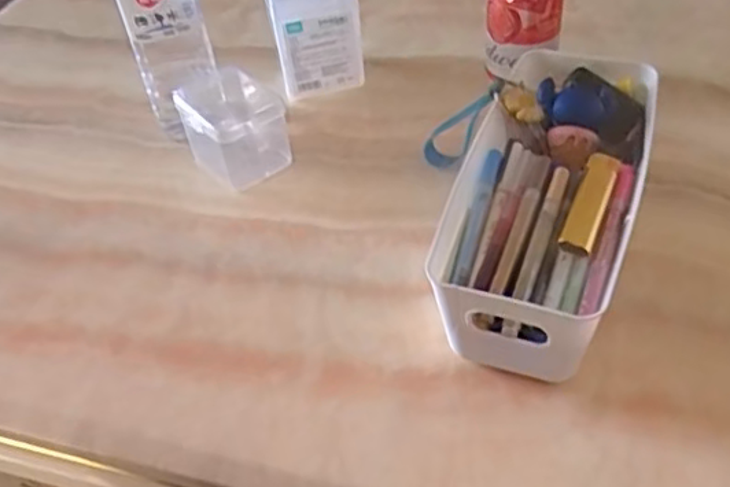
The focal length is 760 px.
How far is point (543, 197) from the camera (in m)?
0.484
